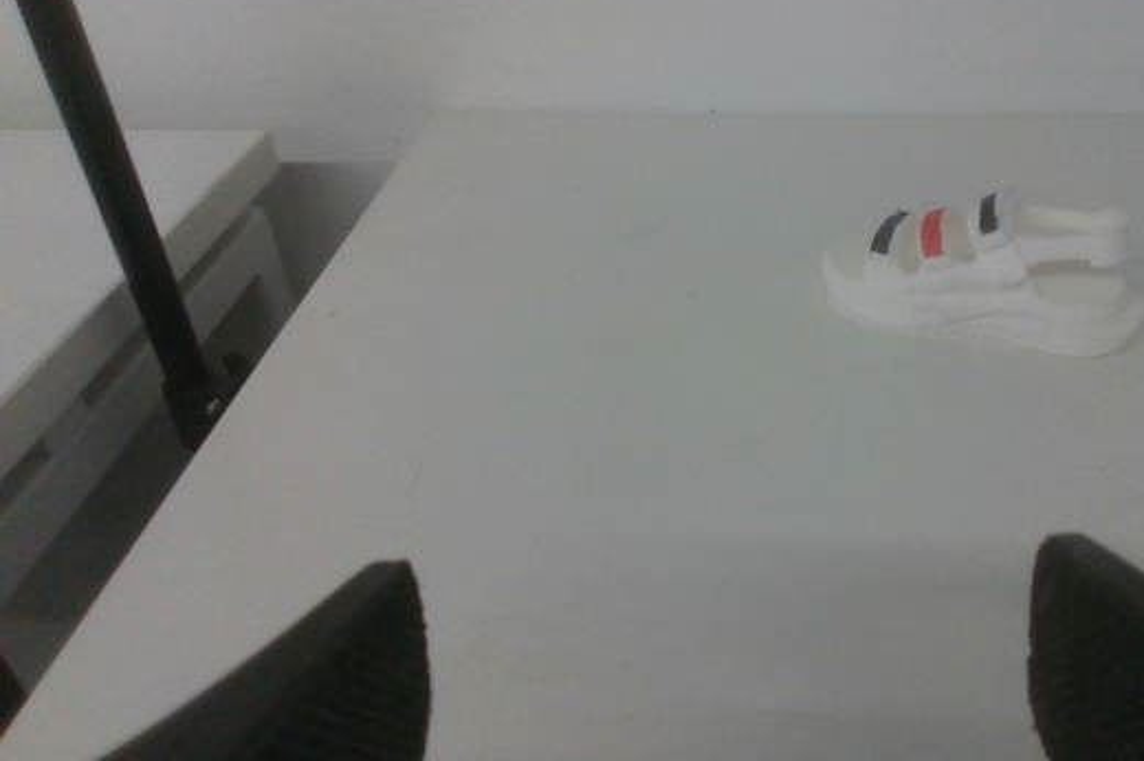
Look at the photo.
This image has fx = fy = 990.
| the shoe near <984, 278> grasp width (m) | 0.06 |
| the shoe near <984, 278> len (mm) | 107 |
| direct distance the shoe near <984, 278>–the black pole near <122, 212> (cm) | 36 |
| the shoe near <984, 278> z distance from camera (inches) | 16 |
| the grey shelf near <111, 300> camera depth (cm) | 44 |
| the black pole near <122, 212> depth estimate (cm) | 41 |
